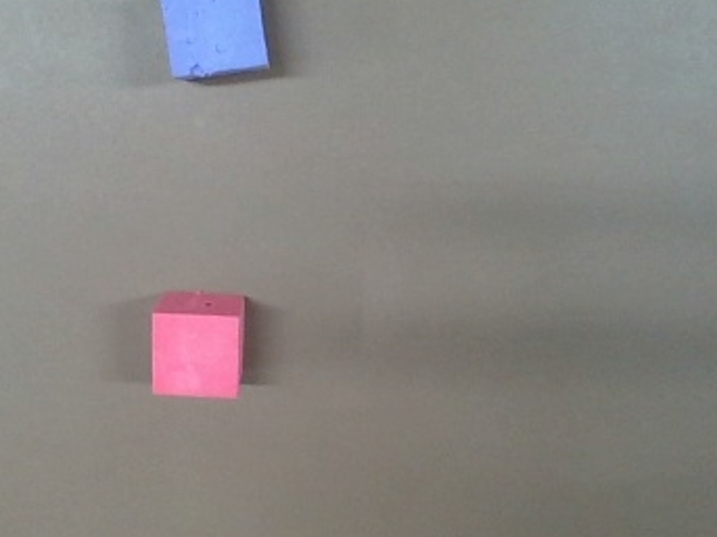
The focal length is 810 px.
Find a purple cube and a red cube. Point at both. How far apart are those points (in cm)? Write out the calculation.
Purple cube: at (212, 26), depth ≈ 51.1 cm
Red cube: at (195, 345), depth ≈ 55.6 cm
Gap across the image ≈ 20.6 cm
Depth gap = 55.6 − 51.1 = 4.5 cm
Straight-line distance = √(gap across the image² + depth gap²) = √(20.6² + 4.5²) = 21.1 cm
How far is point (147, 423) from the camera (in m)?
0.635
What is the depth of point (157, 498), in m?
0.649
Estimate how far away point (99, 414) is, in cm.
63.6
